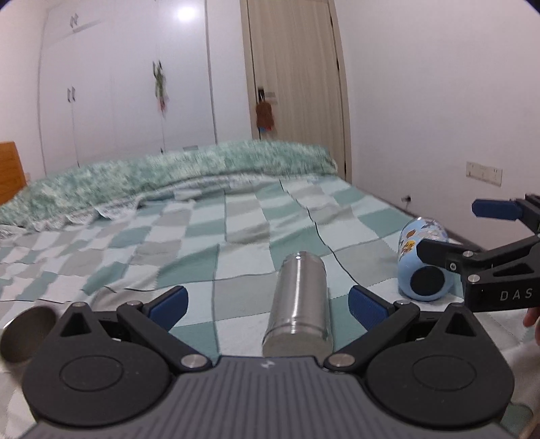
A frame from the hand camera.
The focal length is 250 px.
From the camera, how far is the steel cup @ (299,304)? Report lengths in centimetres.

22.6

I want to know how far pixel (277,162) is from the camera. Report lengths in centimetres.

95.9

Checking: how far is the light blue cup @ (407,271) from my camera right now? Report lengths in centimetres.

27.0

